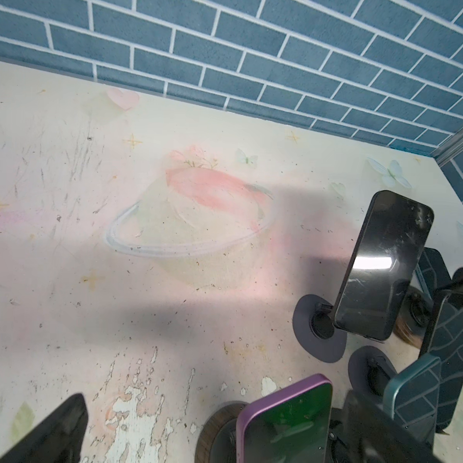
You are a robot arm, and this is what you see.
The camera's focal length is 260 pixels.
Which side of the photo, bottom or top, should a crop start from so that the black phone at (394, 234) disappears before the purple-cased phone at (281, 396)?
Top
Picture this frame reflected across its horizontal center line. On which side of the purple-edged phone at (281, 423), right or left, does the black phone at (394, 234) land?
Right
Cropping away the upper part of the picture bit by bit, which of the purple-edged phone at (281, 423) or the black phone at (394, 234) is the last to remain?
The purple-edged phone
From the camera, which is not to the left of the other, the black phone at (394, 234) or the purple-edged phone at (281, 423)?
The black phone
